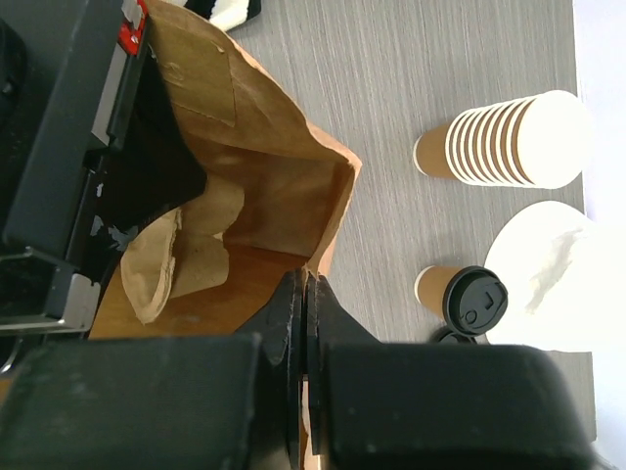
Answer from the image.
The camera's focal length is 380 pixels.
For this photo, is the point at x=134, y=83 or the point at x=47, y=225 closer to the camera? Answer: the point at x=47, y=225
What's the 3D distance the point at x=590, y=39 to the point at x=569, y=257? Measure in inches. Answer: 13.7 in
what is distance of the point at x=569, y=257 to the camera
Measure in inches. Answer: 20.3 in
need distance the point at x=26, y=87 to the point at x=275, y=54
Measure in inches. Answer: 16.6 in
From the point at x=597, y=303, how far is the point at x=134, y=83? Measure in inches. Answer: 23.6 in
